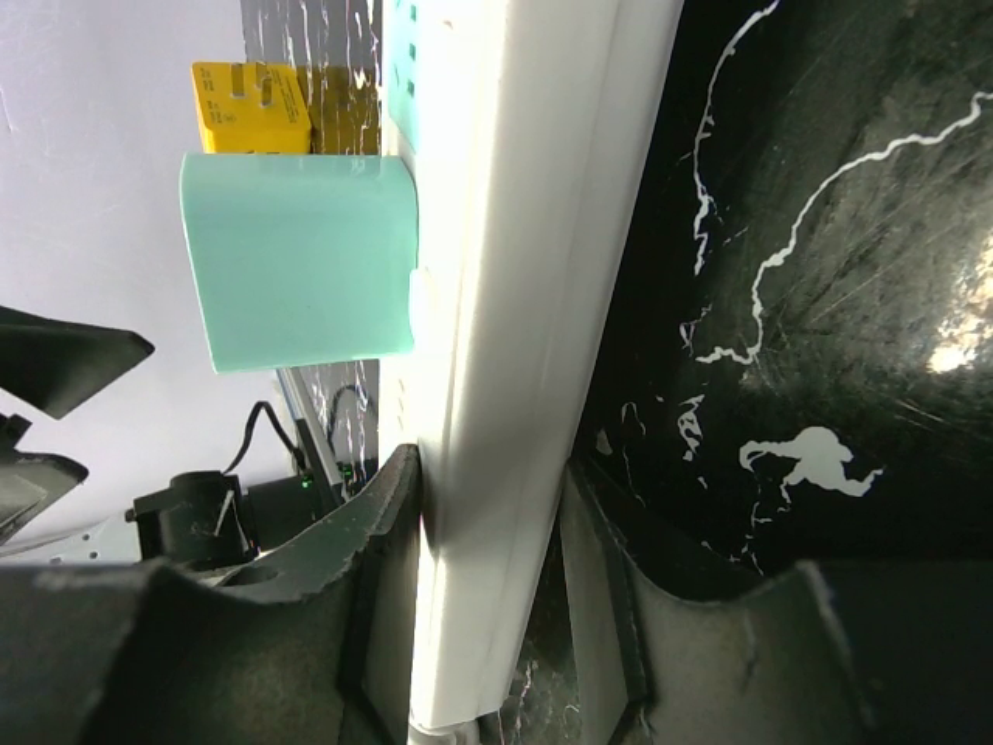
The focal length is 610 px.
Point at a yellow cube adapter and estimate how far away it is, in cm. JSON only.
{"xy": [250, 101], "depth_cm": 35.3}
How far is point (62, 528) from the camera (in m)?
0.837
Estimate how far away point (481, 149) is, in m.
0.086
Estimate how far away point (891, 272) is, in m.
0.075
